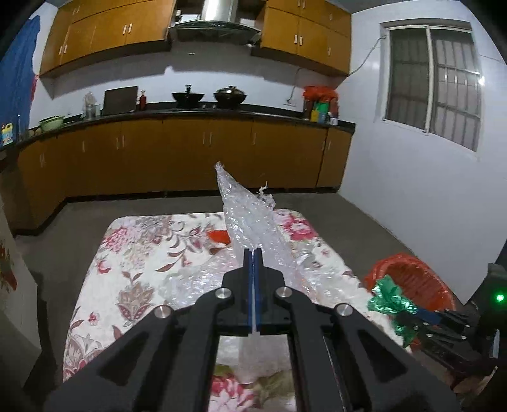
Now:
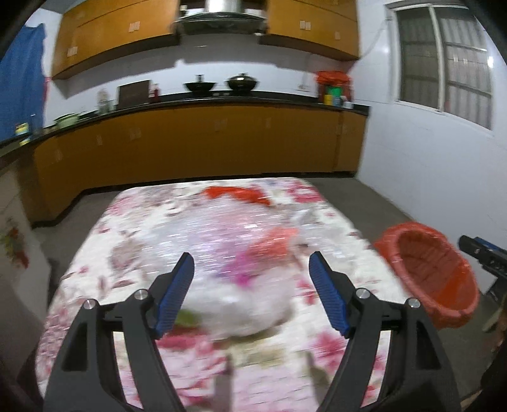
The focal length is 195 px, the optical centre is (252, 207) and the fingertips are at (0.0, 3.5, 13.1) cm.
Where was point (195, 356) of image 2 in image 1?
[229, 396]
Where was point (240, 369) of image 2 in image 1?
[266, 401]
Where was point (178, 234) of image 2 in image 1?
[194, 286]
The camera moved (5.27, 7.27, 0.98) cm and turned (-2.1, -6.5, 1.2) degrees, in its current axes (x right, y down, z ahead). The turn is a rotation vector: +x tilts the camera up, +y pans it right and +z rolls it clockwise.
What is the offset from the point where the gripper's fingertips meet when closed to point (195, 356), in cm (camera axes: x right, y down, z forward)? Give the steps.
In image 1: (229, 396)
Lens distortion: too large to triangulate
Depth by eye ≈ 15.3 cm
Right of the camera ≈ -6.0 cm
Down from the camera ≈ 15.7 cm
From the fingertips = (right, down, depth) - fingertips = (-6.0, 15.7, 15.3) - (0.0, 3.5, 13.1) = (-6.0, 12.2, 2.2) cm
If I closed now, would that point be between the fingertips? no
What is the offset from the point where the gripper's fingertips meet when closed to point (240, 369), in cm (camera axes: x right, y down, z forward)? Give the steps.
In image 1: (266, 401)
Lens distortion: too large to triangulate
Depth by eye ≈ 14.5 cm
Right of the camera ≈ -1.2 cm
Down from the camera ≈ 16.3 cm
From the fingertips = (right, down, depth) - fingertips = (-1.2, 16.3, 14.5) - (0.0, 3.5, 13.1) = (-1.2, 12.8, 1.4) cm
If I closed now, would that point be between the fingertips? no
